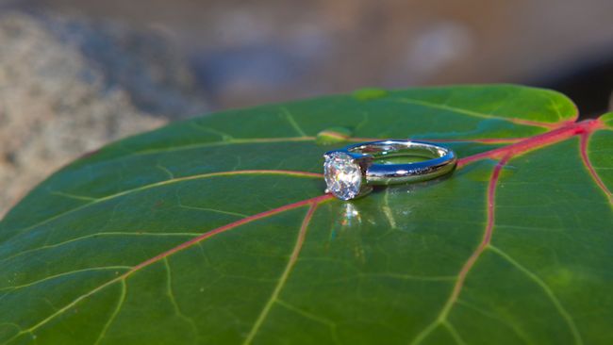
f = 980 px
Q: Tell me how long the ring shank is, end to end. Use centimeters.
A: 1.9 cm
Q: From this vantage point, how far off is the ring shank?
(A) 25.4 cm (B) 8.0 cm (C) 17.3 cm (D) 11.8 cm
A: C
